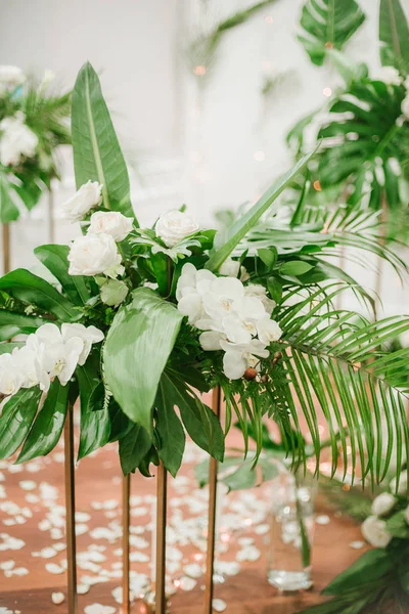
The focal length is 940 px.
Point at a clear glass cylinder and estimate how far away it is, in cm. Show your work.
Position in the image: (291, 530)
Edges: (288, 589), (299, 470)
Apparent span = sqrt((299 - 288)^2 + (589 - 470)^2) = 120 px
Actual span: about 25.4 cm
Distance from the camera = focal length * actual span / apparent span = 940 * 25.4 / 120 = 199.0 cm
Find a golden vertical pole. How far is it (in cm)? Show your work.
Position in the image: (161, 538)
Edges: (161, 461), (161, 612)
Apparent span = 612 - 461 = 151 px
Actual span: about 24.4 cm
Distance from the camera = focal length * actual span / apparent span = 940 * 24.4 / 151 = 151.9 cm
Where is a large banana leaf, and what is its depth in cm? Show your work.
Position in the image: (98, 144)
Edges: (80, 71), (115, 210)
Apparent span = sqrt((115 - 80)^2 + (210 - 71)^2) = 143 px
Actual span: about 22.8 cm
Distance from the camera = focal length * actual span / apparent span = 940 * 22.8 / 143 = 149.9 cm
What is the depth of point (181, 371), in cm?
140.4
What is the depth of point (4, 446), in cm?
137.6
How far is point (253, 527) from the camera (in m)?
2.253
